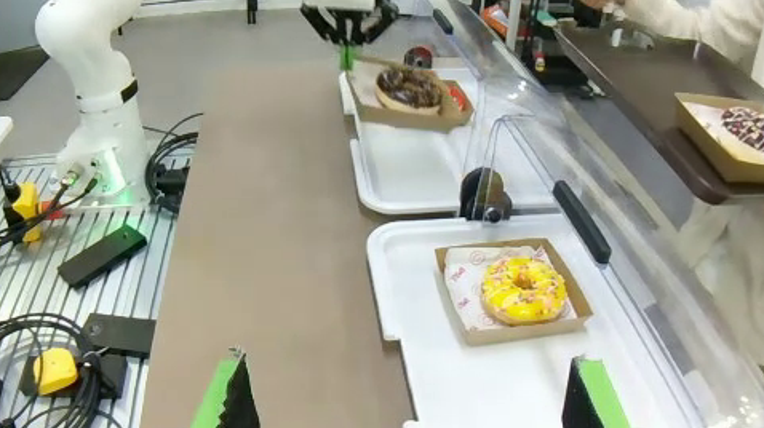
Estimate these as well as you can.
> What's the actual width across the yellow donut located at (521,289)?
1: 19 centimetres 2: 9 centimetres 3: 37 centimetres
2: 9 centimetres
> What depth would a depth sensor at the camera report for the yellow donut located at (521,289)?
1: 60 centimetres 2: 28 centimetres
1: 60 centimetres
> depth from camera for the box located at (501,334)
1: 121 centimetres 2: 83 centimetres 3: 57 centimetres
3: 57 centimetres
